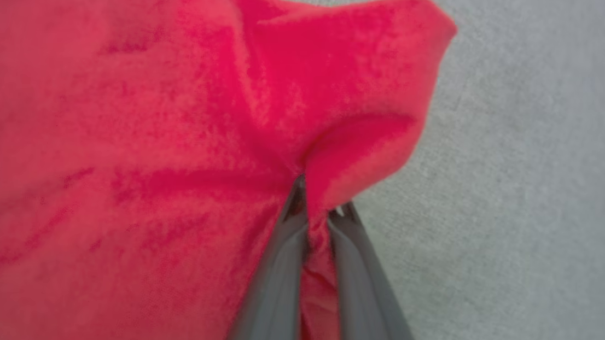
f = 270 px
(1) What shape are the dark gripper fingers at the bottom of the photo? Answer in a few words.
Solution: long and tapering to narrow tips
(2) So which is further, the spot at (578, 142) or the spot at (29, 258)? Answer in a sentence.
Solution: It's the spot at (578, 142).
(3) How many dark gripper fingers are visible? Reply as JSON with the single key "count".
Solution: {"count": 2}
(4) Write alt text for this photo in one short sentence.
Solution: A gripper pinches a fold of soft red fabric above a plain grey surface.
